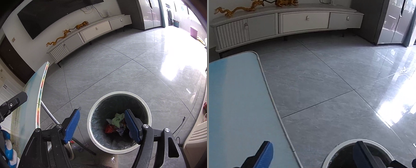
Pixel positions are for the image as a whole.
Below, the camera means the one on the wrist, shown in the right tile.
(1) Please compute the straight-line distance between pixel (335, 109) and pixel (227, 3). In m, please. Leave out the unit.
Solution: 1.407
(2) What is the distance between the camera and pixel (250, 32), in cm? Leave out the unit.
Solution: 117.3
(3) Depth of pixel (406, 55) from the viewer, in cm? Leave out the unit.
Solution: 178.2
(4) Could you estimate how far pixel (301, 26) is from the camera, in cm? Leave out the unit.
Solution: 142.4
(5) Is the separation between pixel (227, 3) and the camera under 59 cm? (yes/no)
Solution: No
